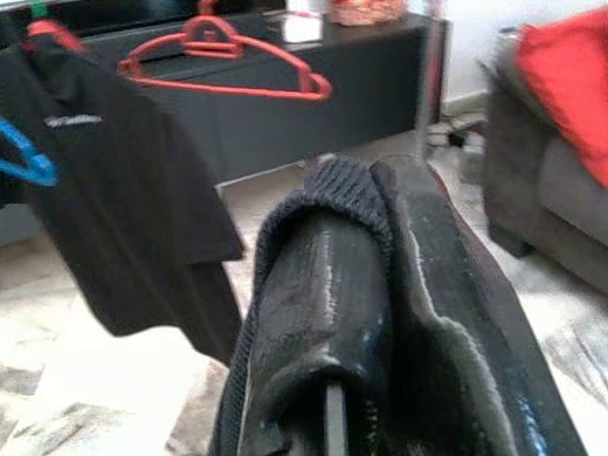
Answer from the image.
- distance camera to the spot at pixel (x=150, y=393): 1063 mm
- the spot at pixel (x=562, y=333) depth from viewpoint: 1106 mm
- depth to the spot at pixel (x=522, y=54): 973 mm
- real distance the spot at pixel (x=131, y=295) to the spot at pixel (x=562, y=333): 947 mm
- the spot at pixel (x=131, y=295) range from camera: 868 mm
